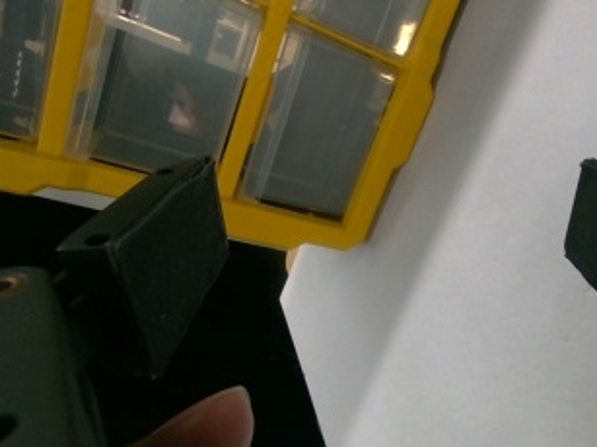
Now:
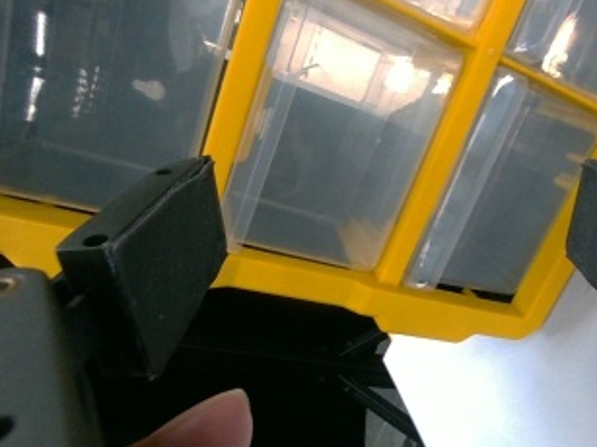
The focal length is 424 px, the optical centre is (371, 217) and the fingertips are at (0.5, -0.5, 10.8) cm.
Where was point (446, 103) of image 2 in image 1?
[253, 51]
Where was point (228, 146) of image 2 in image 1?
[69, 76]
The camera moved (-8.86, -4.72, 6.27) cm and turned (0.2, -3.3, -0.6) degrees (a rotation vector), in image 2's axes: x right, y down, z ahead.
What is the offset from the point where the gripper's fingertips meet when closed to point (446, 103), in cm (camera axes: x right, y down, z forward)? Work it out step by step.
Same point in image 1: (253, 51)
Lens distortion: small
Corrected for the turn = (253, 51) rotated by (-0.2, 3.3, 0.6) degrees = (281, 54)
Disparity in x = 281 − 446 = -165 px
Pixels from centre = 281 − 371 = -90 px
Depth = (focal length × move right − pixels from centre × move ahead) ÷ disparity = (424 × (-8.86) − (-90) × 6.27) ÷ (-165) = (-3756.64 − (-564.3)) ÷ (-165) = -3192.34 ÷ (-165) = 19.3 cm
Right of the camera = (x − centre x) × depth ÷ focal length = (446 − 371) × 19.3 ÷ 424 = 3.4 cm
Down from the camera = (y − centre y) × depth ÷ focal length = (103 − 217) × 19.3 ÷ 424 = -5.2 cm
Offset = (right, down, depth) − fingertips = (3.4, -5.2, 19.3) − (0.5, -0.5, 10.8) = (2.9, -4.7, 8.5) cm
If I closed now, would that point be between the fingertips? no
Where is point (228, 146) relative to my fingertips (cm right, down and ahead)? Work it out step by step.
Same point in image 1: (69, 76)
Lens distortion: small
Corrected for the turn = (69, 76) rotated by (-0.2, 3.3, 0.6) degrees = (106, 80)
Disparity in x = 106 − 228 = -122 px
Pixels from centre = 106 − 371 = -265 px
Depth = (focal length × move right − pixels from centre × move ahead) ÷ disparity = (424 × (-8.86) − (-265) × 6.27) ÷ (-122) = (-3756.64 − (-1661.55)) ÷ (-122) = -2095.09 ÷ (-122) = 17.2 cm
Right of the camera = (x − centre x) × depth ÷ focal length = (228 − 371) × 17.2 ÷ 424 = -5.8 cm
Down from the camera = (y − centre y) × depth ÷ focal length = (146 − 217) × 17.2 ÷ 424 = -2.9 cm
Offset = (right, down, depth) − fingertips = (-5.8, -2.9, 17.2) − (0.5, -0.5, 10.8) = (-6.3, -2.4, 6.4) cm
If I closed now, would that point be between the fingertips? no
